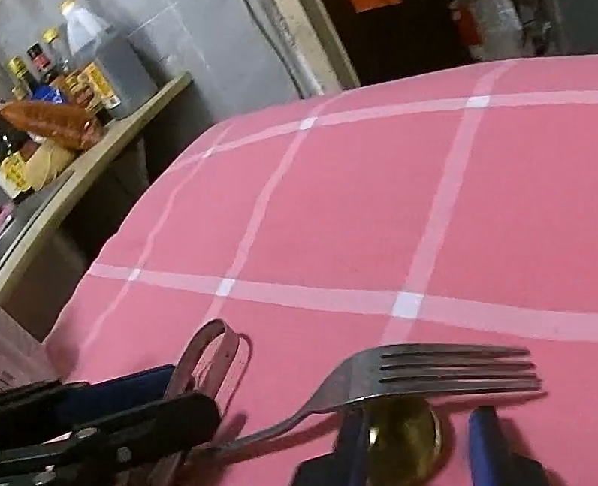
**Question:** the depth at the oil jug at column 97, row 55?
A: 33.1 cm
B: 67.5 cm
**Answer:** B

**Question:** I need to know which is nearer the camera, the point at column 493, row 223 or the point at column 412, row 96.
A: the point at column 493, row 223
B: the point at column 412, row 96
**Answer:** A

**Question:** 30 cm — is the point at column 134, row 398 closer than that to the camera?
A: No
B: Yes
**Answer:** B

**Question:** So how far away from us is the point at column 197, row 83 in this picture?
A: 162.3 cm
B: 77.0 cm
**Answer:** B

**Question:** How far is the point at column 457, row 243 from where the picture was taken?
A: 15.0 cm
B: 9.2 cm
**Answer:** A

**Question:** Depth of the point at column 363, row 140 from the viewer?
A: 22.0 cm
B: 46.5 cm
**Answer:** A

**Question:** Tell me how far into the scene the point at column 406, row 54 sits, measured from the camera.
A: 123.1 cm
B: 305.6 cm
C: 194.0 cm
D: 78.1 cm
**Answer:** A

